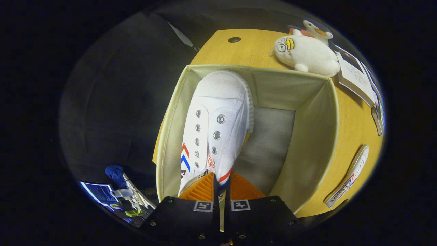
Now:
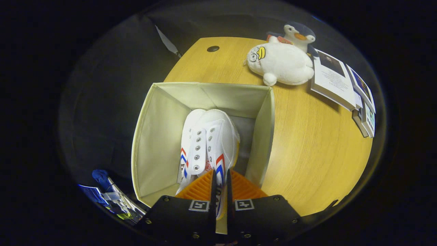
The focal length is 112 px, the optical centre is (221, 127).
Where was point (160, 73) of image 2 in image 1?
[178, 67]
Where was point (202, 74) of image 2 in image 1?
[228, 64]
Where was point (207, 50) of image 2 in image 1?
[228, 40]
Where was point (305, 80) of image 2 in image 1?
[334, 73]
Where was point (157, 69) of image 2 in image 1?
[174, 63]
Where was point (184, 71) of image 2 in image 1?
[207, 62]
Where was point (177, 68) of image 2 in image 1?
[198, 59]
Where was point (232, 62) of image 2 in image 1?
[258, 52]
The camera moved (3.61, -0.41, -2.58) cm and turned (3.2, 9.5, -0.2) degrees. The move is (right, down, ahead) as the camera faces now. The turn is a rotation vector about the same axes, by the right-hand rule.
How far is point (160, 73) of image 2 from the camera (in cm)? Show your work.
Match in image 1: (178, 67)
Lens distortion: too large to triangulate
Depth by eye ≈ 65.9 cm
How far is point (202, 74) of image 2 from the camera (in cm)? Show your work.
Match in image 1: (228, 64)
Lens distortion: too large to triangulate
Depth by eye ≈ 35.2 cm
